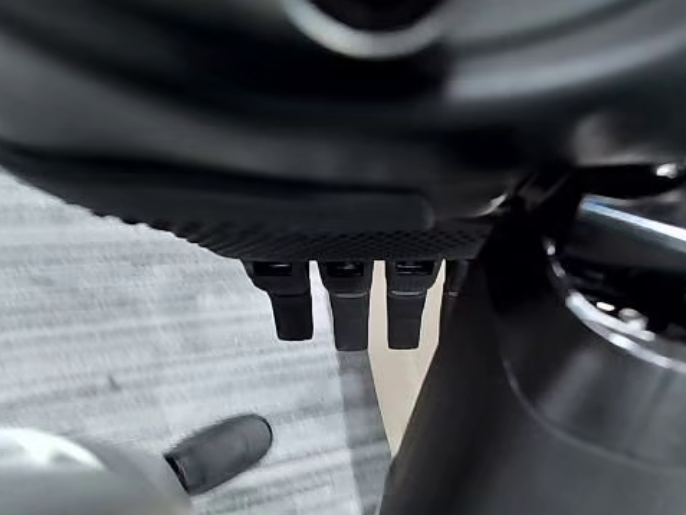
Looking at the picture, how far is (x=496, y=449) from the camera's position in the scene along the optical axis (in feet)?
0.209

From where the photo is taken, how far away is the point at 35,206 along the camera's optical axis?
636 millimetres

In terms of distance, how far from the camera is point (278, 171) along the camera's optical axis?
0.064 meters

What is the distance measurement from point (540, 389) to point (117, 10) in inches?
2.69

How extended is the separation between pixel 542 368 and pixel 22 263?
2.317ft

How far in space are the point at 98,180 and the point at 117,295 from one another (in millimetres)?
617

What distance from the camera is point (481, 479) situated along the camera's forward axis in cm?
6.6

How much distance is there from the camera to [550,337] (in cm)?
6.0

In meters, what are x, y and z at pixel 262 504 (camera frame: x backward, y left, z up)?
(-0.582, 0.110, -0.338)

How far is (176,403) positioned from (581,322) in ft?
2.043

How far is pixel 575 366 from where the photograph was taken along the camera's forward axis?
5.7cm

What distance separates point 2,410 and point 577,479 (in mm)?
689

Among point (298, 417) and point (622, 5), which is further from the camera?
point (298, 417)

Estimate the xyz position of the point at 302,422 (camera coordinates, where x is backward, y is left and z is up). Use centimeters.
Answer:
(-62.0, 5.8, -23.8)

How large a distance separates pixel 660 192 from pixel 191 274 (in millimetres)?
643

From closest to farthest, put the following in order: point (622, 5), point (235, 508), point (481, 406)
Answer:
point (622, 5) < point (481, 406) < point (235, 508)

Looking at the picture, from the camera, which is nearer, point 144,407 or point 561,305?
point 561,305

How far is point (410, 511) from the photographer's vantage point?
77 mm

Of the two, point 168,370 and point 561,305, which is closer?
point 561,305

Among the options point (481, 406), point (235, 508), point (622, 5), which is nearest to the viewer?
point (622, 5)

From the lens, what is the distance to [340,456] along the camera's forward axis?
61.9 centimetres

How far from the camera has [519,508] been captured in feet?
0.206

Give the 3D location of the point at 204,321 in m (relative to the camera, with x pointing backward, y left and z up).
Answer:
(-0.629, 0.190, -0.091)
